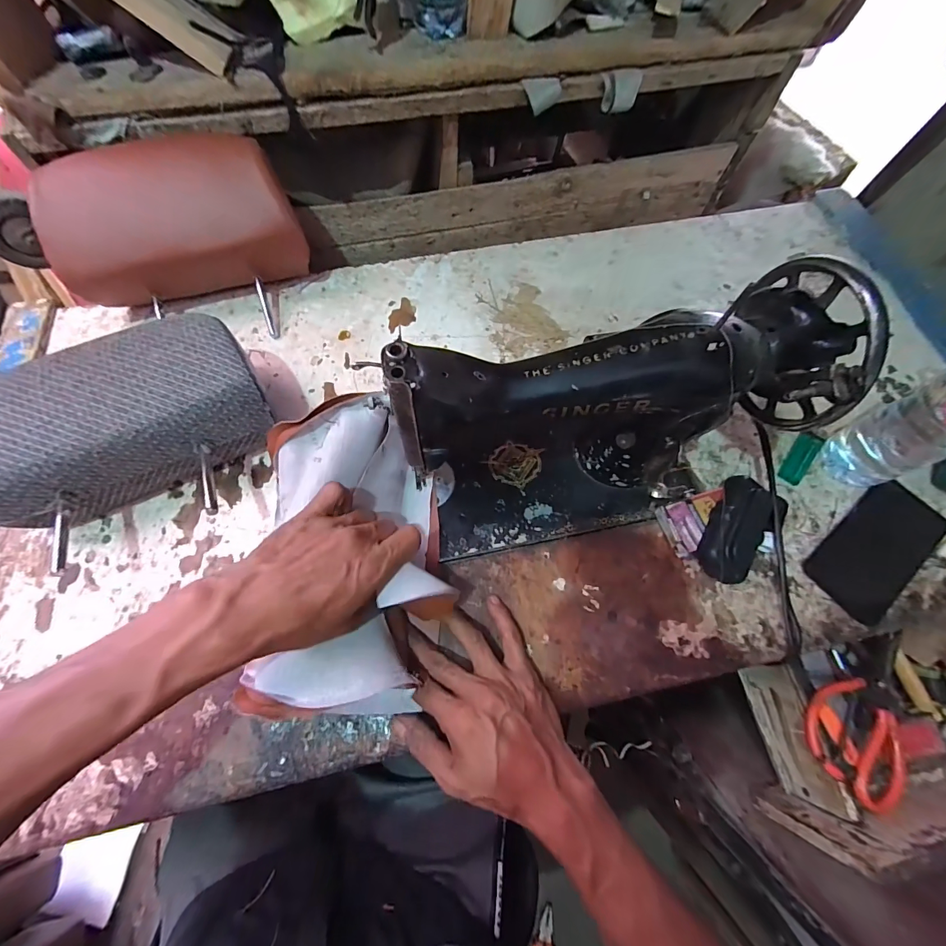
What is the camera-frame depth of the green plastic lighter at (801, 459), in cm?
44.6
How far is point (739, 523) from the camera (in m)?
0.378
